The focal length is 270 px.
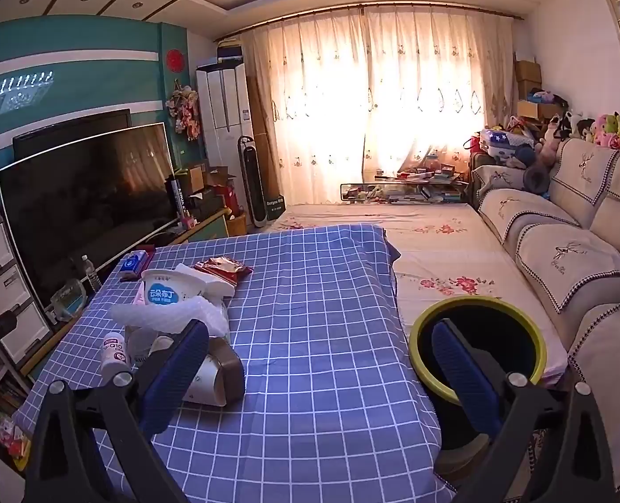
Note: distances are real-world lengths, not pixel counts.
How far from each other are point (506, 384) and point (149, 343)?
33.2 centimetres

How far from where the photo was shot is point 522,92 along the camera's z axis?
173.7 cm

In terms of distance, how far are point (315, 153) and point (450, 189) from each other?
1442 mm

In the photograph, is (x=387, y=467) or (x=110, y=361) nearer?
(x=387, y=467)

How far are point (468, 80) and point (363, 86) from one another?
1.100 m

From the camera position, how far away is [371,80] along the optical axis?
2.272 m

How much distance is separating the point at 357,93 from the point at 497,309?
8.593 ft

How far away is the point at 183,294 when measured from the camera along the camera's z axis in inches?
11.89

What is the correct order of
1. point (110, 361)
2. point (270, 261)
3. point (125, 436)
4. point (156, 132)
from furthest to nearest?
point (156, 132) → point (270, 261) → point (110, 361) → point (125, 436)

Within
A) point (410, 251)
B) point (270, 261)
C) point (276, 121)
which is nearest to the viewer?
point (270, 261)

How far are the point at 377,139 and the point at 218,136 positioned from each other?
1600 millimetres

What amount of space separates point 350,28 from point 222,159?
1.913m

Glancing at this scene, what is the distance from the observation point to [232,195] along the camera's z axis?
2459mm

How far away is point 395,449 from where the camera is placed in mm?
188

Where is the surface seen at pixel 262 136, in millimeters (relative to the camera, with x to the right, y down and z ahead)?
(-531, -1257, 2753)

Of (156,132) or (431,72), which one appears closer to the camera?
(156,132)

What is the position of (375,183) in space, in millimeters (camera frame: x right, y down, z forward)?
(644, -673, 2587)

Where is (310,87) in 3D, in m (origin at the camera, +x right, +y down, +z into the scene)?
(-0.011, -1.708, 2.459)

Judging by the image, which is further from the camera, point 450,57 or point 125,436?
point 450,57

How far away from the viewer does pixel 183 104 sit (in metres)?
2.063

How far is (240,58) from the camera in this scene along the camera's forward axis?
214.7 centimetres

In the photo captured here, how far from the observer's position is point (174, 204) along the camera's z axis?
6.595 ft

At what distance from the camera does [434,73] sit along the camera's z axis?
2048 millimetres
